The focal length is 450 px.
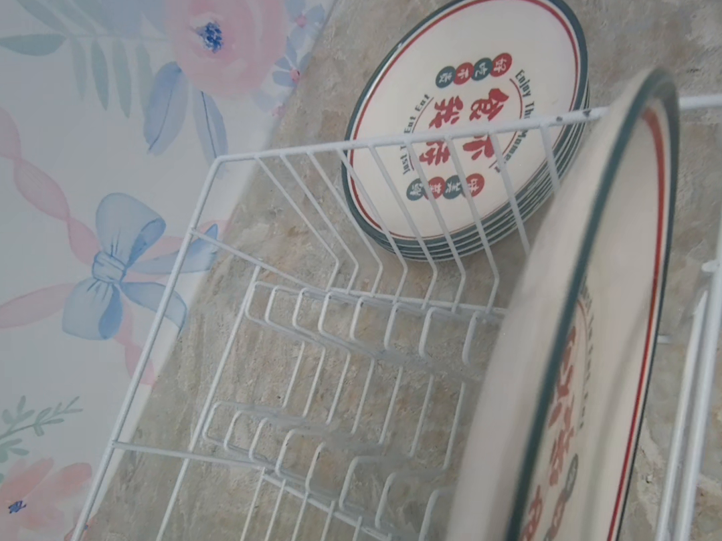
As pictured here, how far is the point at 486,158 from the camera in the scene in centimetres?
32.2

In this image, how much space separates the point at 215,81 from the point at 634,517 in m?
0.554

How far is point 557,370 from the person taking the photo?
65mm

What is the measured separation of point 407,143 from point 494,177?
0.306 feet

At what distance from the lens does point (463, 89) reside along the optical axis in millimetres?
360

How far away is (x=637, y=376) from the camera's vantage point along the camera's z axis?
0.162 meters

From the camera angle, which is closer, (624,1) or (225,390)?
(624,1)

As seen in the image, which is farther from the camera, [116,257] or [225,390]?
[116,257]

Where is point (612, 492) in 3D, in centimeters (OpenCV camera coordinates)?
(10.0, 8.3, 15.7)

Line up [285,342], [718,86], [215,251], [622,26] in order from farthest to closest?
[215,251] > [285,342] > [622,26] > [718,86]

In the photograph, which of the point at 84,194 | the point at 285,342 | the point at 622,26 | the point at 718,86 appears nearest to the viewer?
the point at 718,86

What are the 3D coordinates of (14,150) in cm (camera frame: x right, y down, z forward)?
(-28.9, -9.2, 45.8)

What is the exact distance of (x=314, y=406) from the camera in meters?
0.375

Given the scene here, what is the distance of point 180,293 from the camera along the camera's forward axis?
564mm

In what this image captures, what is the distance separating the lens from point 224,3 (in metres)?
0.547

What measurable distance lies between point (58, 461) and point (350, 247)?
0.378 meters

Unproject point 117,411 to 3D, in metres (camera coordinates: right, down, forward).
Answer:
(-0.264, 0.150, 0.541)

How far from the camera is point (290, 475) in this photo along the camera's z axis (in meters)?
0.353

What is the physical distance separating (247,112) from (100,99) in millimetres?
146

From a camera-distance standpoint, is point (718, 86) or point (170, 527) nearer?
point (718, 86)

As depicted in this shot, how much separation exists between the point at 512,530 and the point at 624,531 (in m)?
0.207

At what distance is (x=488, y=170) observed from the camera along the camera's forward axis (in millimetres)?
317

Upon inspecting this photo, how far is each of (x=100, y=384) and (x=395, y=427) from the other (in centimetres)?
36.3
